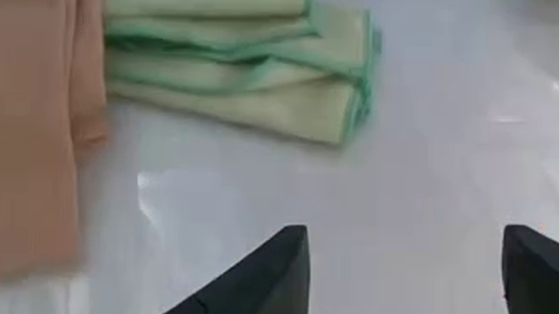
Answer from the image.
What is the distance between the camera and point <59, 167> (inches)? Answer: 10.0
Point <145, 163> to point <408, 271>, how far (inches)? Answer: 5.7
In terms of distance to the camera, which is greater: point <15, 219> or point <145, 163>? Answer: point <145, 163>
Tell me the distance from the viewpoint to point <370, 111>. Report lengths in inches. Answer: 13.1
